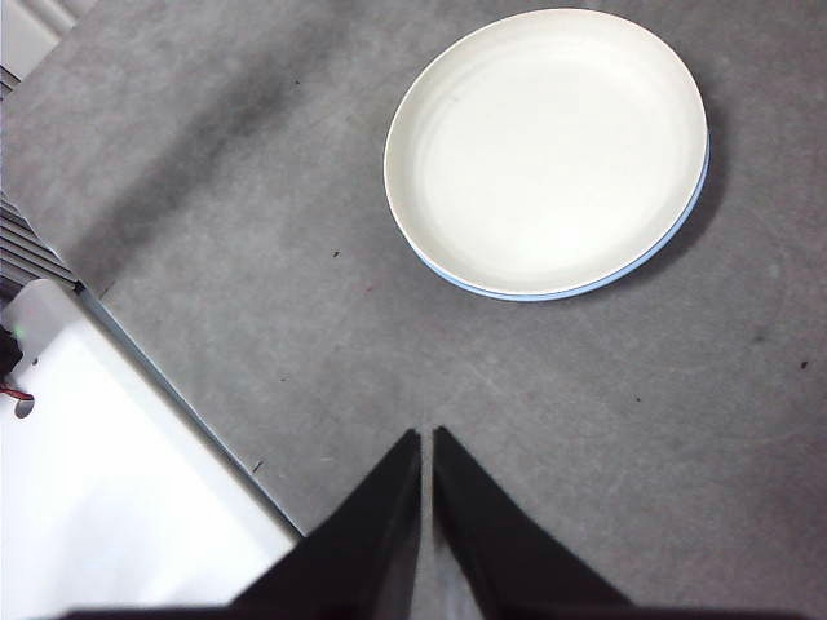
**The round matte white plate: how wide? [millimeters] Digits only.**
198

